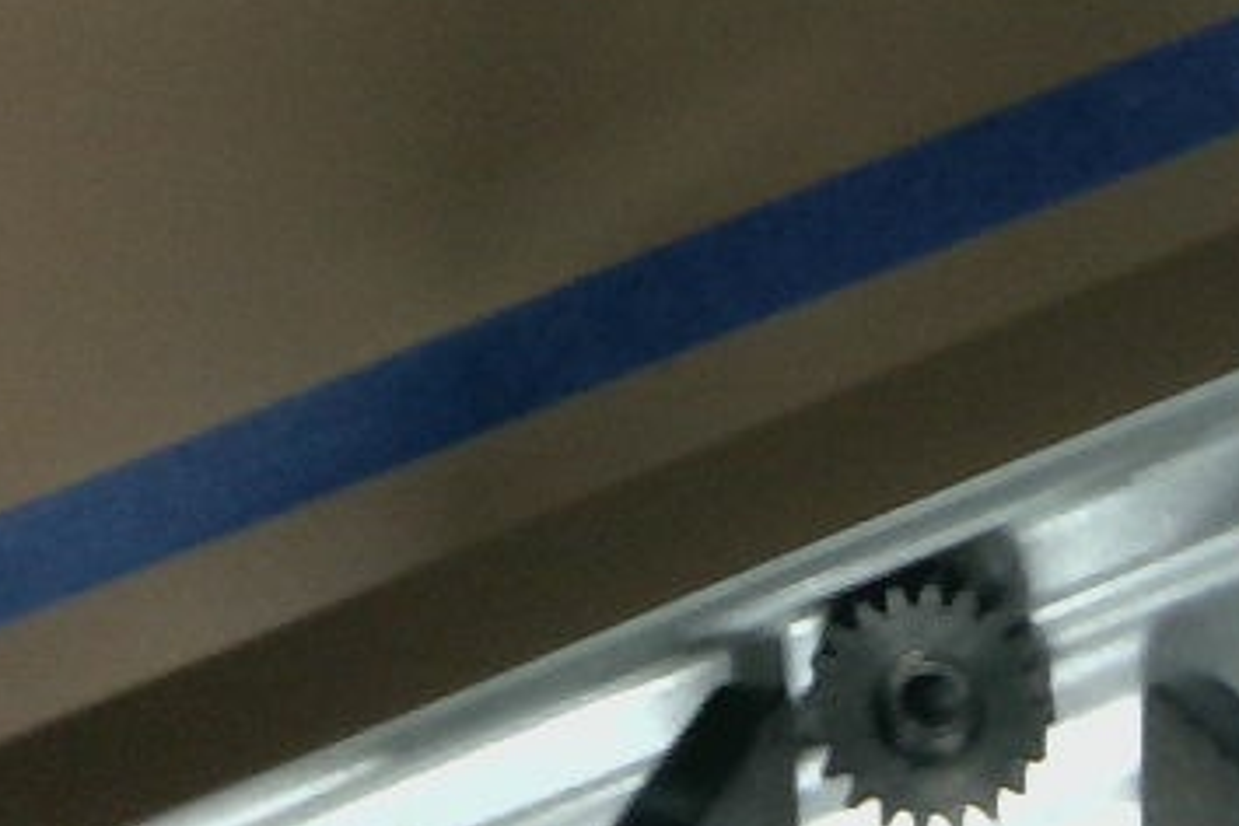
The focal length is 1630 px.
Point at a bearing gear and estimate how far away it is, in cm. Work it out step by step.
Position in the image: (929, 694)
Endpoints: (810, 707), (1051, 707)
Size in pixels = 1051 - 810 = 241 px
True size ≈ 2.2 cm
Distance = focal length × true size / size in pixels = 1630 × 2.2 / 241 = 14.9 cm
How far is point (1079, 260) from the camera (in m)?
0.153
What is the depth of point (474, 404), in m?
0.157
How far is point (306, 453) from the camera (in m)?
0.158
